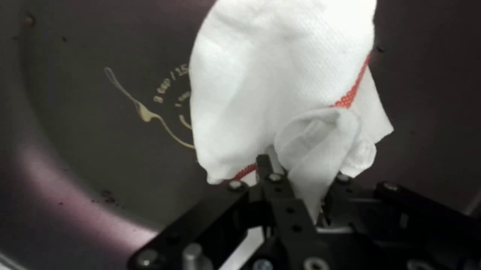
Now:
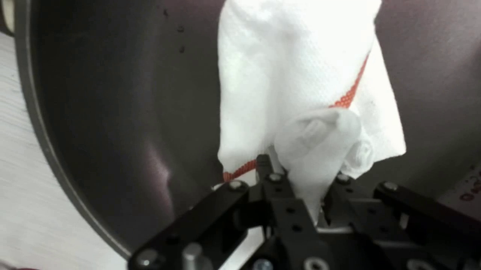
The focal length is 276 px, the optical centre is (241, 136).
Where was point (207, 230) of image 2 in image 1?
on the gripper
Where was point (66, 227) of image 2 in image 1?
out of view
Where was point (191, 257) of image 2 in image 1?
on the gripper
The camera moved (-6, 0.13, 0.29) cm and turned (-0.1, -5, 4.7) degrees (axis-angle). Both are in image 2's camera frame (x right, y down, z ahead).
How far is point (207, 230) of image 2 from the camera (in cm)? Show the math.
Match in image 1: it moves with the camera, so can't triangulate
Depth ≈ 9.3 cm
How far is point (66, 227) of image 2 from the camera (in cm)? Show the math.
Match in image 1: out of view, so can't triangulate
Depth ≈ 24.5 cm
